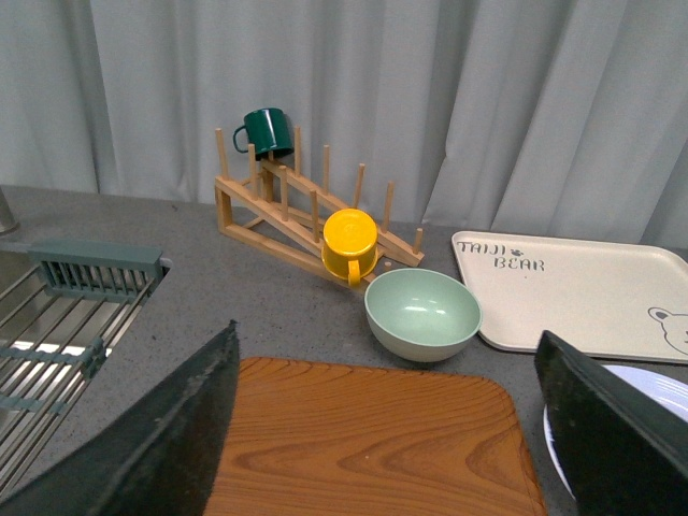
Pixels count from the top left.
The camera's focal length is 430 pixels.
- Calculate the distance from the spot at (249, 490) to the spot at (446, 22). Report lengths in cm. Format: JSON
- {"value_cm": 65}
- please estimate depth for the spot at (318, 440)
Report lengths in cm. Format: JSON
- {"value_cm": 40}
- Which is further off, the spot at (249, 490) or the spot at (344, 67)? Format: JSON
- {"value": "spot at (344, 67)"}
- Depth of the spot at (446, 22) from the viewer (cm)? Format: JSON
- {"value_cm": 62}
- Now find how far the spot at (498, 245) is from the spot at (318, 440). Report lengths in cm. Format: JSON
- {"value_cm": 49}
- depth of the spot at (498, 245)
Report lengths in cm. Format: JSON
- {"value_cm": 74}
- From where this photo was taken, how far away is the spot at (552, 345) (cm)? Format: JSON
- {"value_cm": 9}
